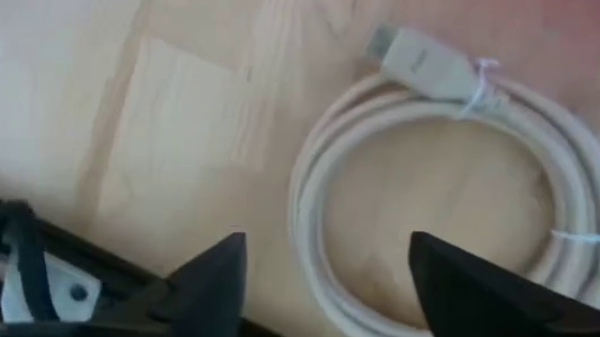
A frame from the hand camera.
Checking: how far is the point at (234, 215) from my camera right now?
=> roughly 18.9 centimeters
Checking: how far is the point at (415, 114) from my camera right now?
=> roughly 15.4 centimeters
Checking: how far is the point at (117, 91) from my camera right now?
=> roughly 18.0 centimeters
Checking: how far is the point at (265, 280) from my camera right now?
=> roughly 19.5 centimeters
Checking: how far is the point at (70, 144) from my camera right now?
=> roughly 19.1 centimeters
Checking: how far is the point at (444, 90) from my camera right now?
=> roughly 14.9 centimeters
